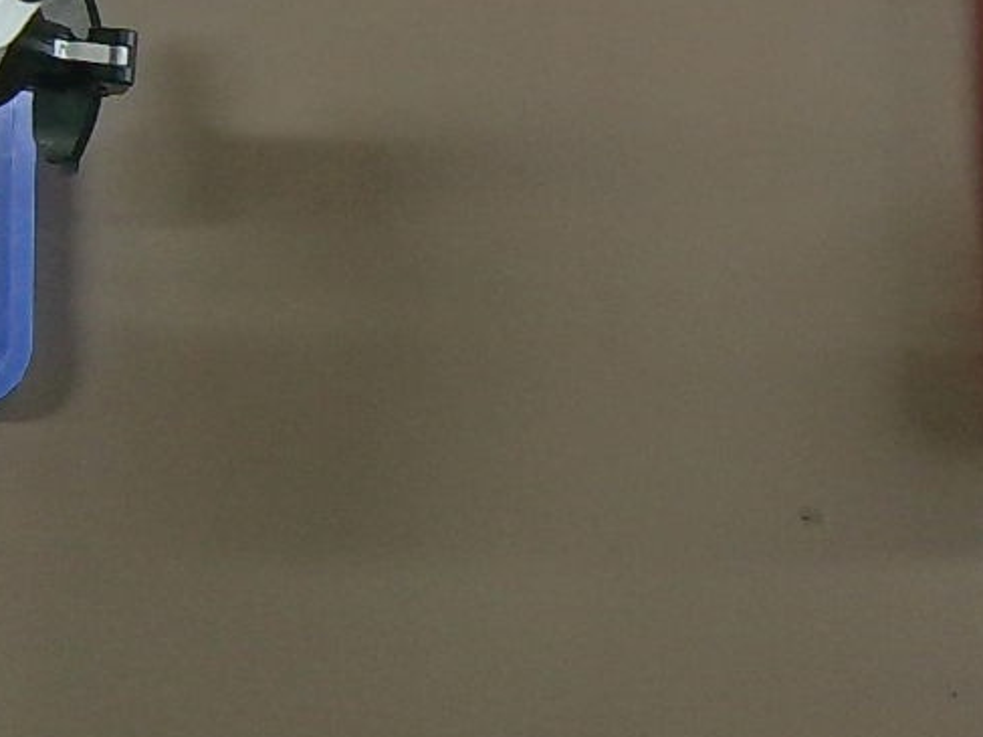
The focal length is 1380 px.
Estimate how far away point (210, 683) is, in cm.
81.8
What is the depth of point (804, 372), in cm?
84.6
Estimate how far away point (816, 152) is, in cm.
85.5
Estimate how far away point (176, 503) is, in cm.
83.9
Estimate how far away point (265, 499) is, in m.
0.84
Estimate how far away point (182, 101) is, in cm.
86.6
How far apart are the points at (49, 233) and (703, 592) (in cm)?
45.1
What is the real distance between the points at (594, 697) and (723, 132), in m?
0.35
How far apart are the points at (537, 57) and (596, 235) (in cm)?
11.8
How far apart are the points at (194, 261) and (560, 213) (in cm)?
22.7
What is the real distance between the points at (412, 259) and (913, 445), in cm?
32.6
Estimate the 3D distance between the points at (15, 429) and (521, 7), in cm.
40.4
